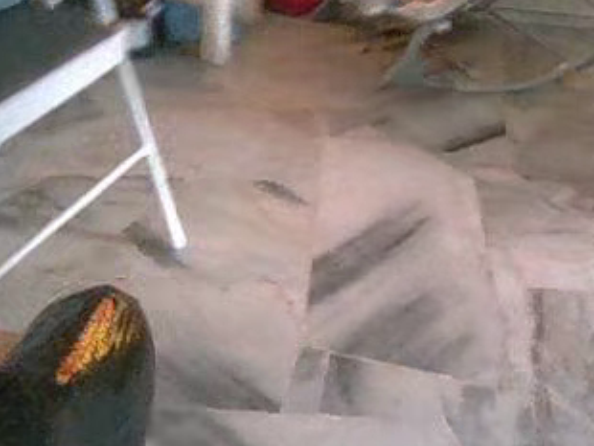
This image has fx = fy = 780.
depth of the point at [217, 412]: 102.0 cm
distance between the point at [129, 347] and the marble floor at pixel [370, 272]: 120.0 cm
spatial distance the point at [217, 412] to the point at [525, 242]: 66.4 cm
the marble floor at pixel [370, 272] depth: 128.0 cm
